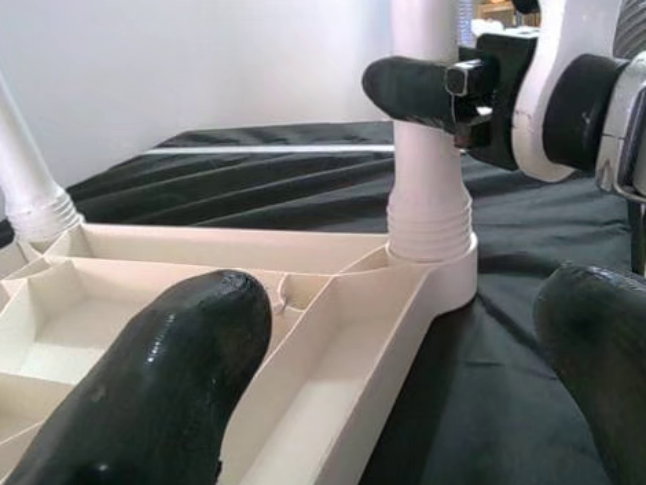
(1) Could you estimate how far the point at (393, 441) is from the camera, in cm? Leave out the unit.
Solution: 25.0
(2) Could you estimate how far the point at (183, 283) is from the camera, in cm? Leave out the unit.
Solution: 9.9
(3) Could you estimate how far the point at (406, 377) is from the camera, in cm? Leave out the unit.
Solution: 28.7
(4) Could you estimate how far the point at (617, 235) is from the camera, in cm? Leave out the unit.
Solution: 39.1
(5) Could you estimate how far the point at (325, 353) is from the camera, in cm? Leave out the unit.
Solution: 30.1
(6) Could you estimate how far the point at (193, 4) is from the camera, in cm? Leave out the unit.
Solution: 87.0
